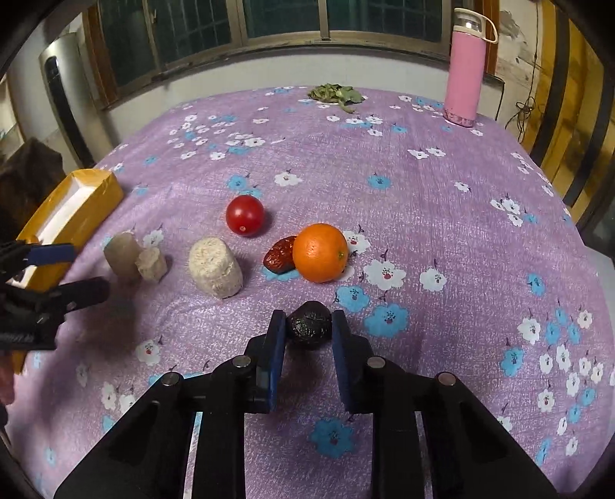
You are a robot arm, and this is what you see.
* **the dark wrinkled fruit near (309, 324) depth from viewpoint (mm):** 115
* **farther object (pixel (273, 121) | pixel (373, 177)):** pixel (273, 121)
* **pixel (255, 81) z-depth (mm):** 982
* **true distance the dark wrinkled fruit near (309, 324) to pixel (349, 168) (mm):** 169
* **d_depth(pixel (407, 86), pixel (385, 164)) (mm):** 608
